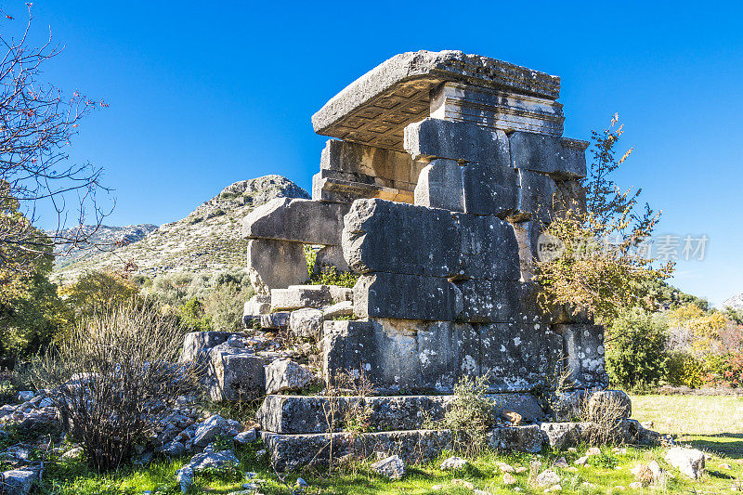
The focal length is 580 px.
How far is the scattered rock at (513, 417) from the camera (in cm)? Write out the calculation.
Edge pixels: (503, 417), (522, 417)
Real span ≈ 20.6 cm
Apparent span = 522 − 503 = 19 px
Distance = focal length × real span / apparent span = 580 × 20.6 / 19 = 628.8 cm
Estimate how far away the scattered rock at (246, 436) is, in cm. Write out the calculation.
Edge pixels: (233, 439), (256, 432)
Real span ≈ 23.3 cm
Apparent span = √((256 − 233)² + (439 − 432)²) = 24 px
Distance = focal length × real span / apparent span = 580 × 23.3 / 24 = 563.1 cm
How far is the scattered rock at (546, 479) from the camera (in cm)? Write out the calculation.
Edge pixels: (535, 478), (560, 478)
Real span ≈ 22.5 cm
Apparent span = 560 − 535 = 25 px
Distance = focal length × real span / apparent span = 580 × 22.5 / 25 = 522.0 cm
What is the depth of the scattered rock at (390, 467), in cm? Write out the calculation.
Edge pixels: (370, 467), (405, 467)
Real span ≈ 31.7 cm
Apparent span = 405 − 370 = 35 px
Distance = focal length × real span / apparent span = 580 × 31.7 / 35 = 525.3 cm
